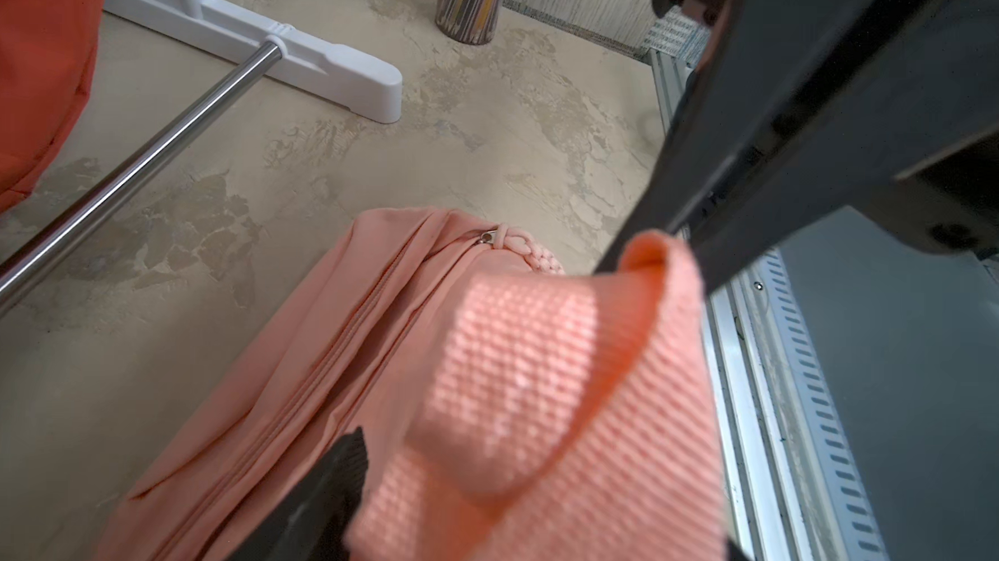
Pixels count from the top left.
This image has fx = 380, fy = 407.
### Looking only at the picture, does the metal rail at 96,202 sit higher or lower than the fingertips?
higher

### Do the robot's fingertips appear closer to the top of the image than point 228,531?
yes

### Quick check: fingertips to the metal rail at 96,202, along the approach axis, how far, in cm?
15.0 cm

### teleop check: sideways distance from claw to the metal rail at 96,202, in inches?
9.4 in to the left

